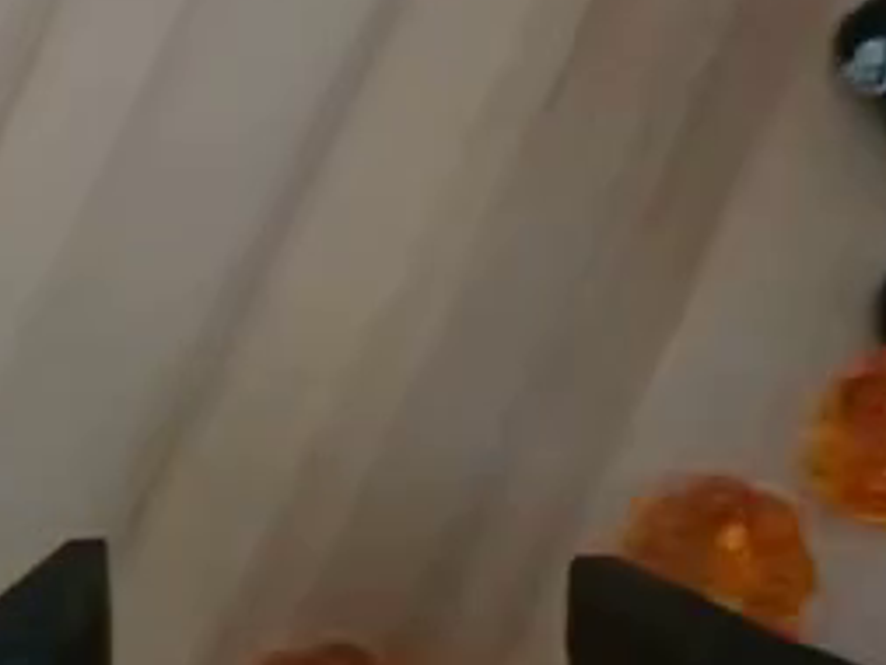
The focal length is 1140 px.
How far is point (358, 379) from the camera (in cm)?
13.9
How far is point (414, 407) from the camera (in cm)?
13.9
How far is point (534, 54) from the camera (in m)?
0.14
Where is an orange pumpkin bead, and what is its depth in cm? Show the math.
Location: (709, 533)
Edge pixels: (647, 500), (814, 582)
Span in pixels = sqrt((814 - 647)**2 + (582 - 500)**2) = 186 px
Actual span ~ 2.2 cm
Distance = focal length * actual span / span in pixels = 1140 * 2.2 / 186 = 13.5 cm
